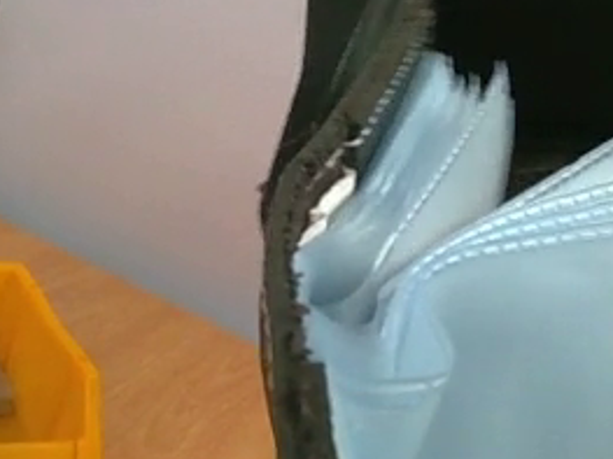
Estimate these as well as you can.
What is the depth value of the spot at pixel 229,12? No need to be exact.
802 millimeters
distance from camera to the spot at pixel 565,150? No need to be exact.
184 millimeters
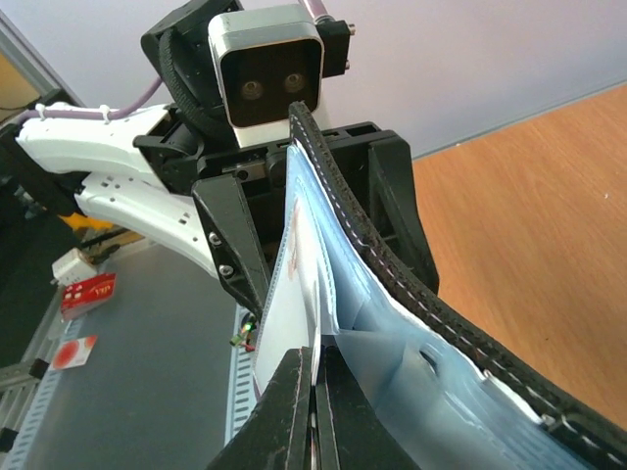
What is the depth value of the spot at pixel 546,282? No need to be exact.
435 millimeters
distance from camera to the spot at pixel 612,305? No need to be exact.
392 millimeters
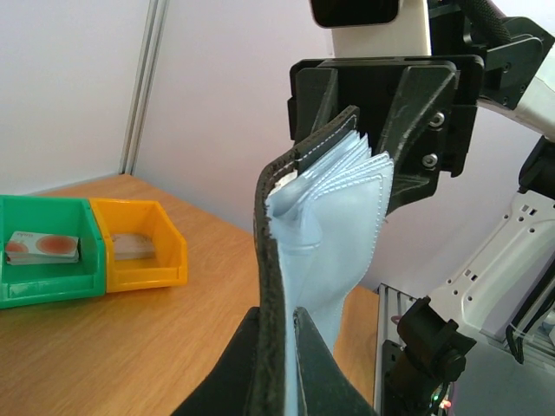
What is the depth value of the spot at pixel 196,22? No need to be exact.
766 millimeters
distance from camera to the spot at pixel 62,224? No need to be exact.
539 millimeters
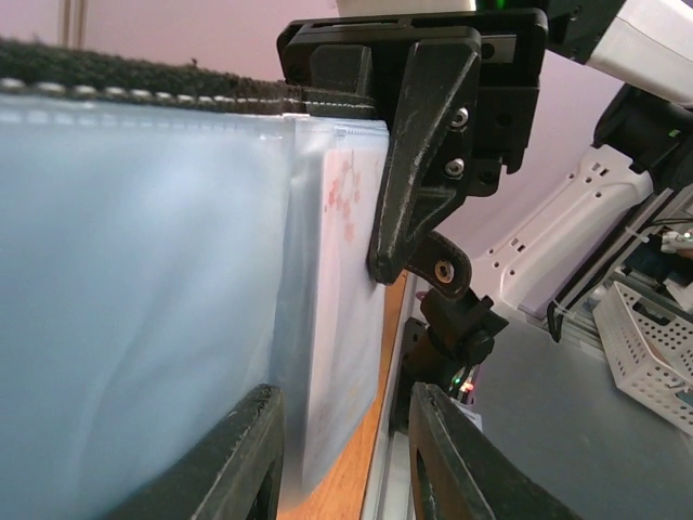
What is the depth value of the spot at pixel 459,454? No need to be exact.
64 millimeters
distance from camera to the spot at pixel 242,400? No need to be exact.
84 millimeters
